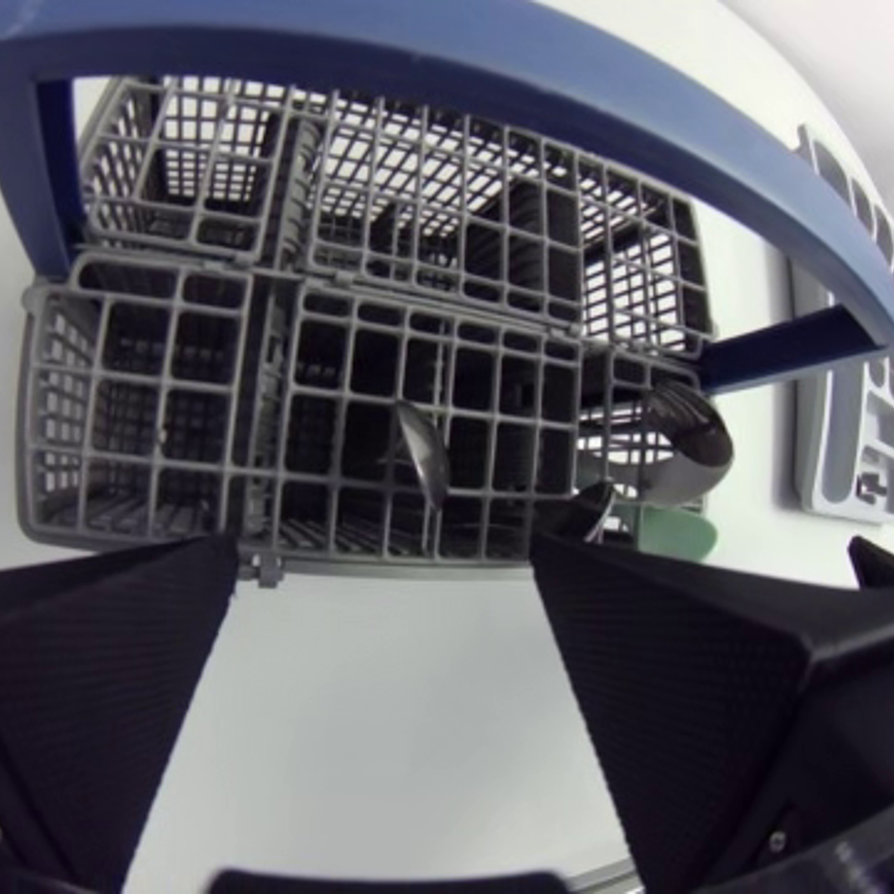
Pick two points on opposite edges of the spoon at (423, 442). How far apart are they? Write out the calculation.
Actual span ≈ 2.6 cm
Edge pixels: (409, 403), (443, 499)
Span in the image = √((443 − 409)² + (499 − 403)²) = 102 px
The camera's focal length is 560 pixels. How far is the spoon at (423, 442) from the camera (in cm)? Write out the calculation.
Distance from the camera = focal length × actual span / span in the image = 560 × 2.6 / 102 = 14.3 cm
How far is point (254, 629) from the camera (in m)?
0.24
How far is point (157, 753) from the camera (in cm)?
7.3
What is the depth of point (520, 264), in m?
0.17
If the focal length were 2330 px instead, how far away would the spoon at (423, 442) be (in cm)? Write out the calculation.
Distance from the camera = focal length × actual span / span in the image = 2330 × 2.6 / 102 = 59.4 cm
